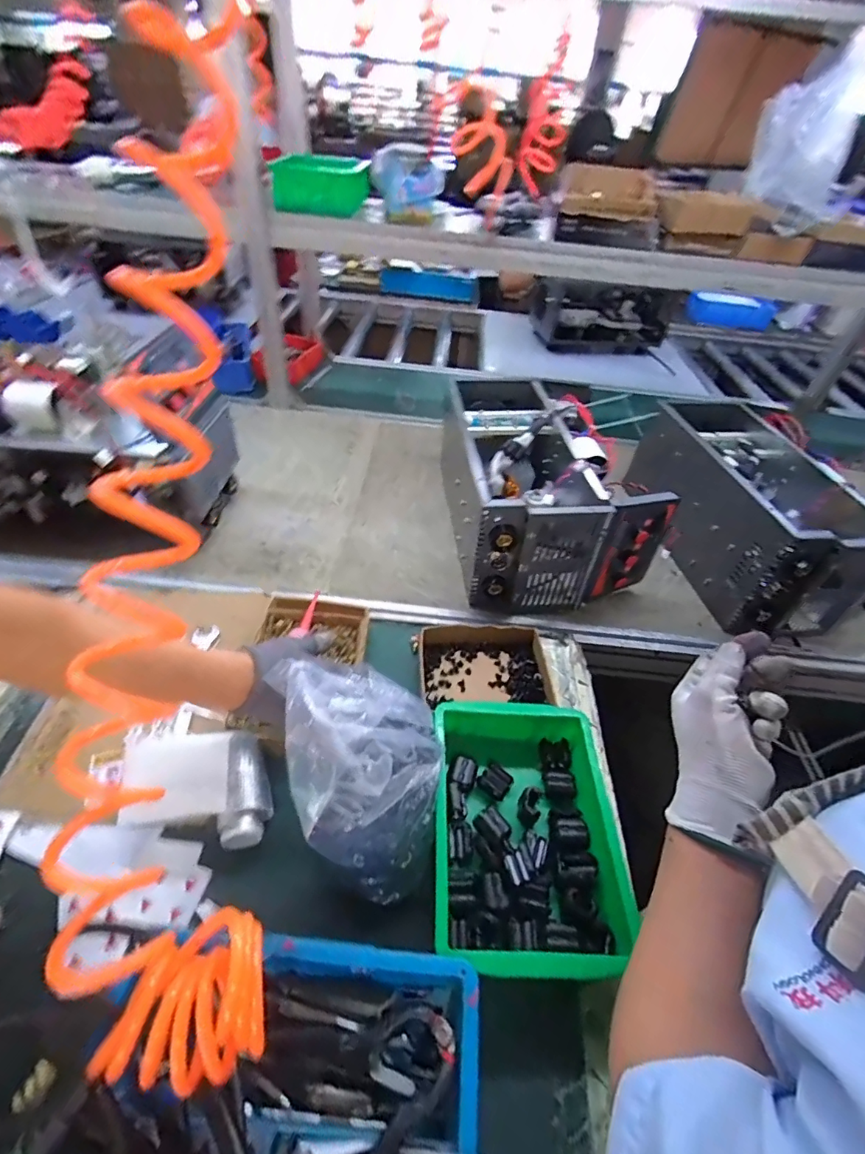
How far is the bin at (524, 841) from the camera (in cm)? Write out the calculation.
Endpoints: (532, 704), (532, 978)
Real size ~ 28.2 cm
Size in the image = 978 - 704 = 274 px
Focal length ~ 480 px
Depth = focal length * real size / size in the image = 480 * 28.2 / 274 = 49.4 cm
